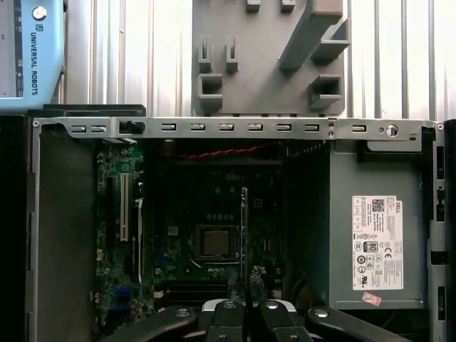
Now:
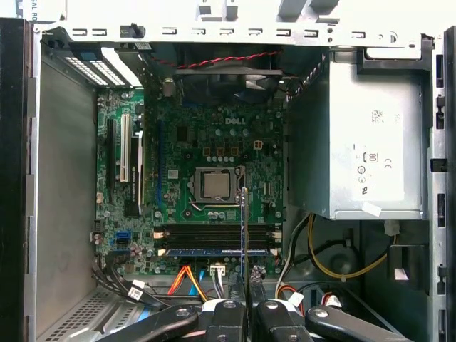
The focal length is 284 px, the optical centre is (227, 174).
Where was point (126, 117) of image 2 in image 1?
[126, 176]
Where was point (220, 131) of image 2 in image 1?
[220, 188]
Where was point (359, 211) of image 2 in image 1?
[359, 301]
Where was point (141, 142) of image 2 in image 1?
[141, 212]
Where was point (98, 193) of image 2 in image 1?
[98, 250]
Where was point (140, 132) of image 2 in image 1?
[140, 200]
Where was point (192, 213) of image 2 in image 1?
[192, 270]
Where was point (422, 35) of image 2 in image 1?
[423, 128]
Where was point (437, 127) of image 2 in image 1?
[438, 220]
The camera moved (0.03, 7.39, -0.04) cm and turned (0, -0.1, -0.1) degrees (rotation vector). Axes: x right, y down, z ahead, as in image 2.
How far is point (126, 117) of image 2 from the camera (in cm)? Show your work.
In image 1: (126, 176)
Lens distortion: small
Without the rotation = (126, 176) rotated by (0, 0.1, 0.1) degrees = (127, 176)
Shift in y = 176 - 117 = 59 px
Pixels from centre = 176 - 174 = 2 px
Depth = (focal length * move down - pixels from centre * move ahead) / shift = (284 * 7.39 - 2 * (-0.04)) / 59 = (2098.76 - (-0.08)) / 59 = 2098.84 / 59 = 35.6 cm
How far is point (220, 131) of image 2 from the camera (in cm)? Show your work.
In image 1: (220, 188)
Lens distortion: small
Without the rotation = (220, 188) rotated by (0, 0.1, 0.1) degrees = (220, 188)
Shift in y = 188 - 131 = 57 px
Pixels from centre = 188 - 174 = 14 px
Depth = (focal length * move down - pixels from centre * move ahead) / shift = (284 * 7.39 - 14 * (-0.04)) / 57 = (2098.76 - (-0.56)) / 57 = 2099.32 / 57 = 36.8 cm
